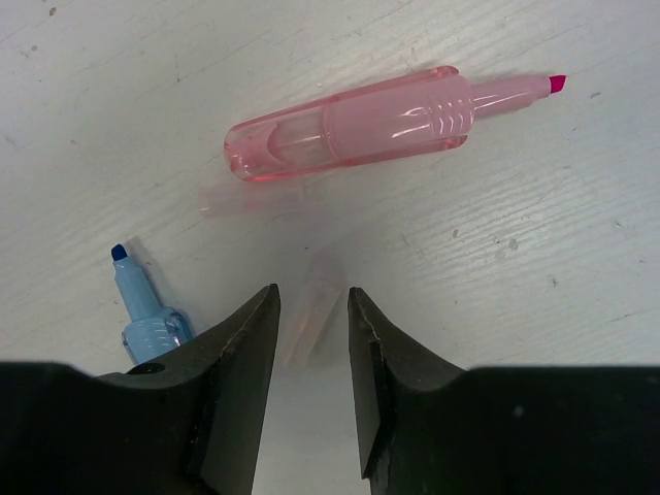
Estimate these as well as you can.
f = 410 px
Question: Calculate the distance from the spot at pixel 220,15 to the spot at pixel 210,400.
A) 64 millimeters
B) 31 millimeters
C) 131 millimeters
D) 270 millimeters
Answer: C

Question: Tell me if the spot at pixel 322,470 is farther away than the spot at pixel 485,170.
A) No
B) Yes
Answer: B

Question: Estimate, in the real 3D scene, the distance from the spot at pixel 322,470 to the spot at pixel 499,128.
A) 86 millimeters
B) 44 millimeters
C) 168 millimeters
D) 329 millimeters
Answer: C

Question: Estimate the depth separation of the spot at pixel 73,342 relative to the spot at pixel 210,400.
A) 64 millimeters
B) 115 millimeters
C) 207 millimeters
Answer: B

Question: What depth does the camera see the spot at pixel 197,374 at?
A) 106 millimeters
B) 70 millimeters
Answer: B

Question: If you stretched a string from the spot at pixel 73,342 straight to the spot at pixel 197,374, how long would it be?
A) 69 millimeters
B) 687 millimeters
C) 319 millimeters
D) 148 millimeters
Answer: D

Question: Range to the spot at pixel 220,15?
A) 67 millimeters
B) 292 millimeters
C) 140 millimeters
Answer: C

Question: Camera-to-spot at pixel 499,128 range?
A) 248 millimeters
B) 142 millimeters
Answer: B

